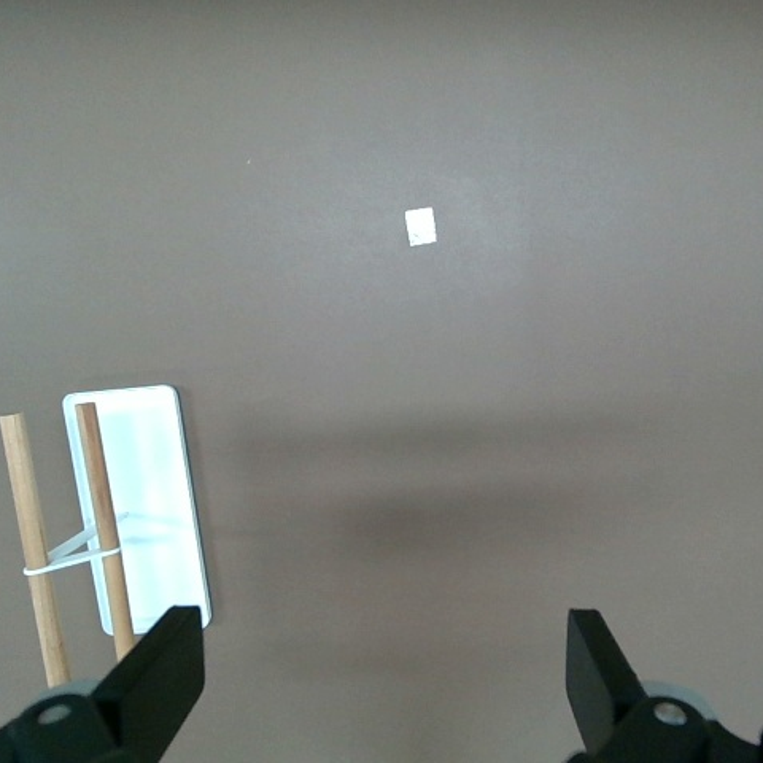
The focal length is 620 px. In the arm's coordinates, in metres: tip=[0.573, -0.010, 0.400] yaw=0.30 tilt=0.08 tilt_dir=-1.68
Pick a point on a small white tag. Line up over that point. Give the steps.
Small white tag: pixel (418, 218)
Where the gripper would land: (429, 383)
Offset right in the image ≈ -0.007 m
Offset up in the image ≈ 0.147 m
Image right, in the arm's axes = (cos(yaw), sin(yaw)) = (cos(0.30), sin(0.30)) = (0.955, 0.296)
Image up, in the arm's axes = (-sin(yaw), cos(yaw)) = (-0.296, 0.955)
Move = offset right × image right + offset up × image up = -0.007 × (0.955, 0.296) + 0.147 × (-0.296, 0.955) = (-0.050, 0.138) m
Goal = tip + move = (0.573, -0.010) + (-0.050, 0.138) = (0.523, 0.128) m
Distance to move = √((-0.050)² + 0.138²) = 0.147 m
Lined up already (within 0.02 m)? 0.147 ≥ 0.02, so no
